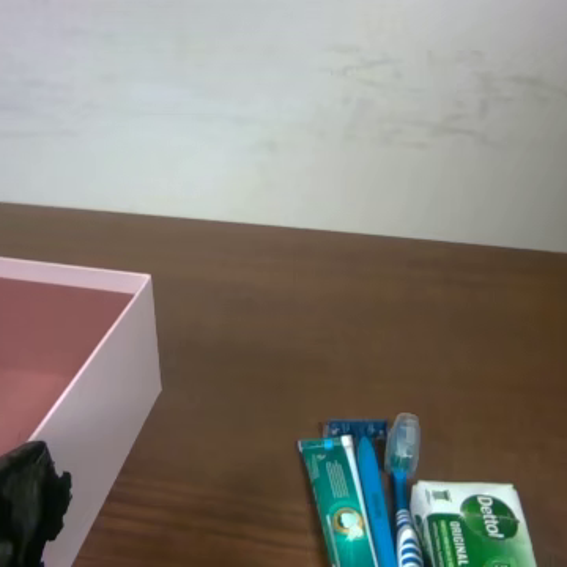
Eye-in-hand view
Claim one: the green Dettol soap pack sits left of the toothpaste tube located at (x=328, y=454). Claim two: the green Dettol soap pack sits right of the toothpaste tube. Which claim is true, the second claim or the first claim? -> the second claim
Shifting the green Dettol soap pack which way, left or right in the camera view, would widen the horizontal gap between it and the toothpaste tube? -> right
